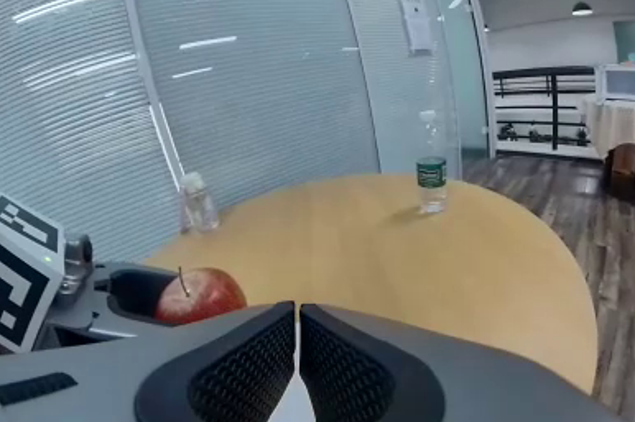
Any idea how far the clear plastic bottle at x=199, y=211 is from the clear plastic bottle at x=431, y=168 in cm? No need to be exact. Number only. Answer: 64
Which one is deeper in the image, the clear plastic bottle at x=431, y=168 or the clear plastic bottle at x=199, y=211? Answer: clear plastic bottle at x=199, y=211
